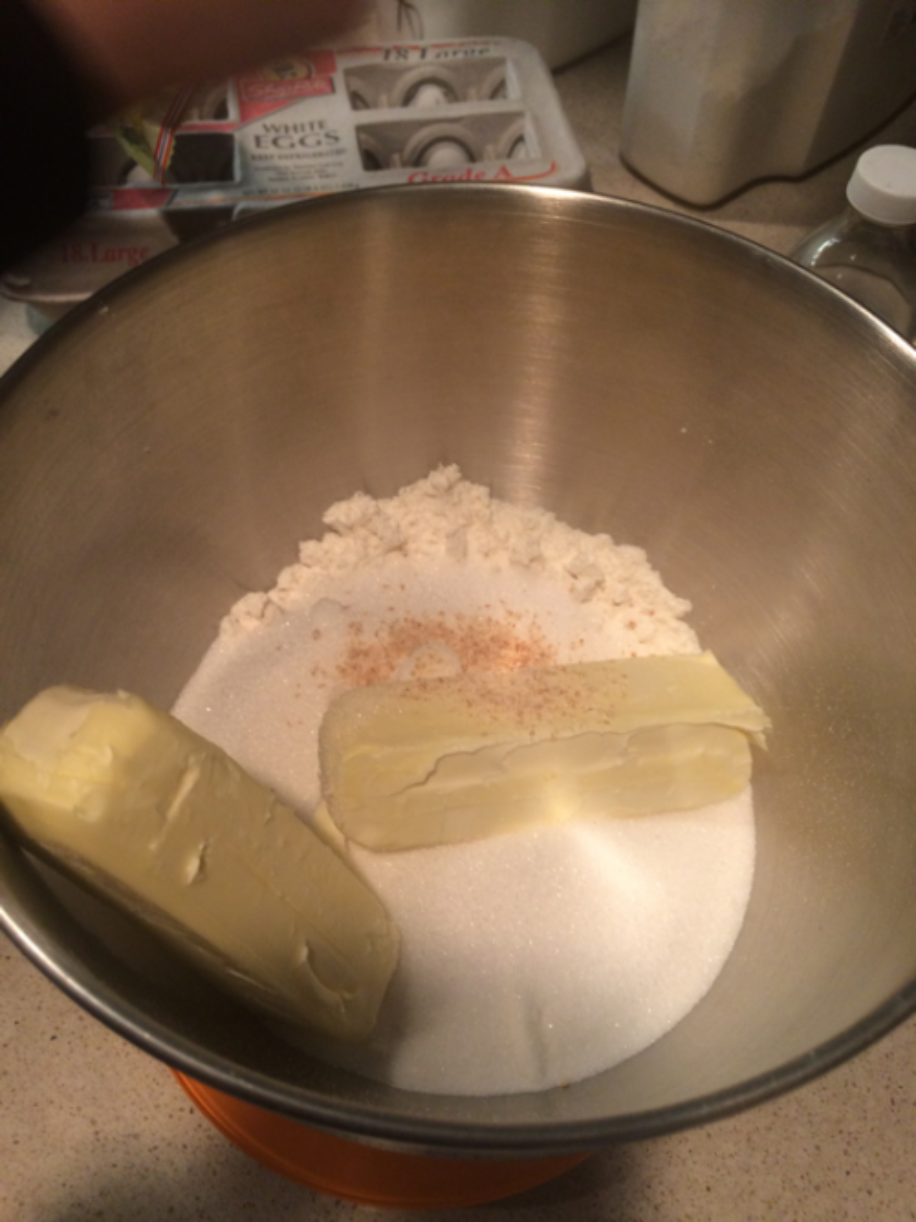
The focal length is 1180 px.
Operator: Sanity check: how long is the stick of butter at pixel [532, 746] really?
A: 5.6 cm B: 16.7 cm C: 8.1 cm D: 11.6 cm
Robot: D
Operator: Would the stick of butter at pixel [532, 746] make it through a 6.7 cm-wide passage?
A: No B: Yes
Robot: B
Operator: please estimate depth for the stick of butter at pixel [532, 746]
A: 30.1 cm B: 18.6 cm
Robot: A
